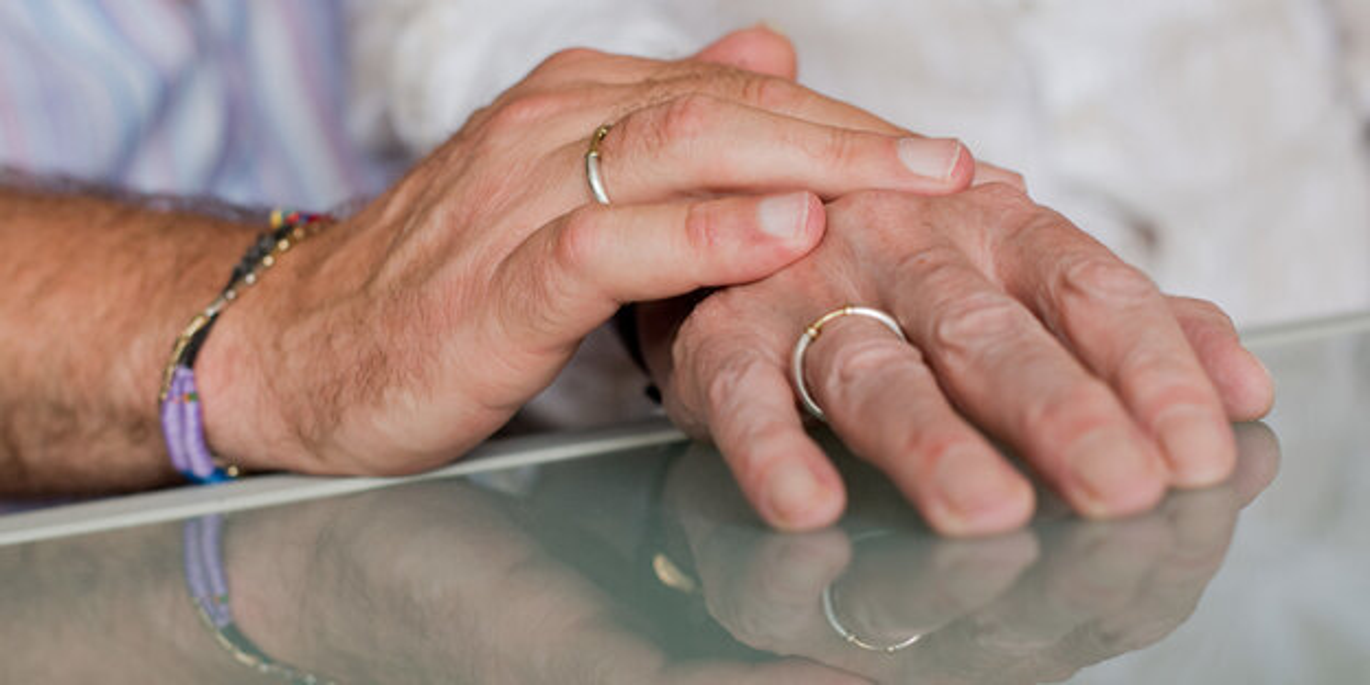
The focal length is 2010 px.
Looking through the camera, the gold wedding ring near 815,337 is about 38.1 cm away.
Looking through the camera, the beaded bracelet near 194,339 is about 45.6 cm away.
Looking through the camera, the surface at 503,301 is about 40.3 cm away.
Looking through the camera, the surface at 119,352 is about 47.2 cm away.
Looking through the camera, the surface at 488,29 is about 58.8 cm away.
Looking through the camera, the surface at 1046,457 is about 33.5 cm away.
